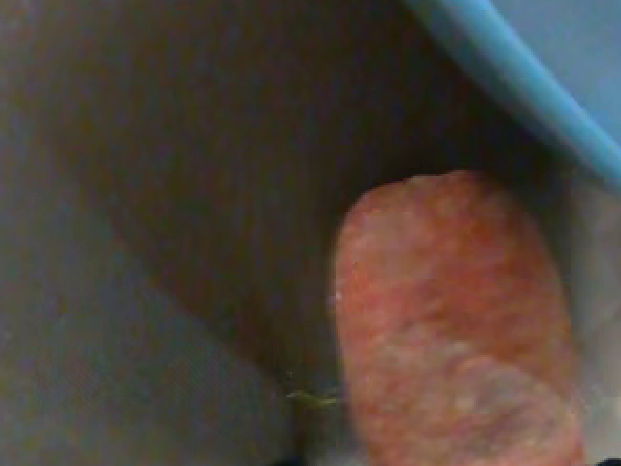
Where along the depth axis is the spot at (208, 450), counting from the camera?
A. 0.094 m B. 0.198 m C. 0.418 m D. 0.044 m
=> A
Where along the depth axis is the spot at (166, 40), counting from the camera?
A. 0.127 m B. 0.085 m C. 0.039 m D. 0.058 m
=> B
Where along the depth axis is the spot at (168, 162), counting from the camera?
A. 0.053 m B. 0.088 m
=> B
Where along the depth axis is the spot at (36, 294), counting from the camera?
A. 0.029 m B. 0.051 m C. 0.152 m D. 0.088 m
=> D
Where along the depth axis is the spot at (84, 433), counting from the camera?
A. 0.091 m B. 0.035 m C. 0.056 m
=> A
